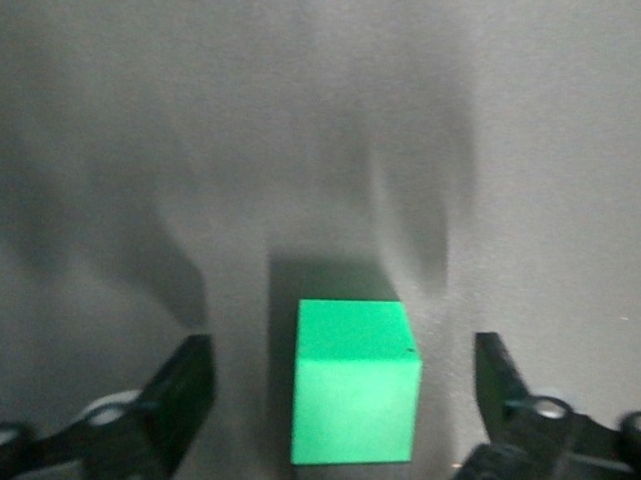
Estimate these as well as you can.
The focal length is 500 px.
Input: Give me the side offset to the green cube seen at (356, 354), measured from the fingertips.
Output: Right: 0.5 centimeters
Input: Find how much the green cube seen at (356, 354) is above or below the end effector axis, per the wrist camera.
Output: Up: 1.7 centimeters
Input: From where this photo was taken, how far away is the green cube seen at (356, 354)?
Output: Approximately 13.9 centimeters
